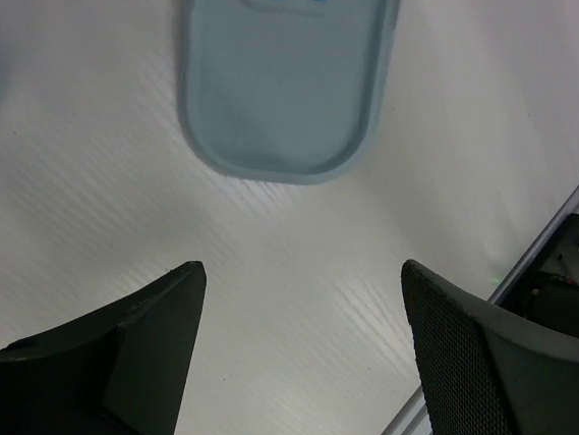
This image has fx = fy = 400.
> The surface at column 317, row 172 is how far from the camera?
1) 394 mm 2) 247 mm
2
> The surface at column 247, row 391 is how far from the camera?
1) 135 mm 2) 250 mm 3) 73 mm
2
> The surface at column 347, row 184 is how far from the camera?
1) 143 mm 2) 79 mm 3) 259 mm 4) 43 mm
3
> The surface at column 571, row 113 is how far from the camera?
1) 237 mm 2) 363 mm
2
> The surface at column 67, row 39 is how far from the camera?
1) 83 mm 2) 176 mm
2
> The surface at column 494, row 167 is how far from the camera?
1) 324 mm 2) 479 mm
1
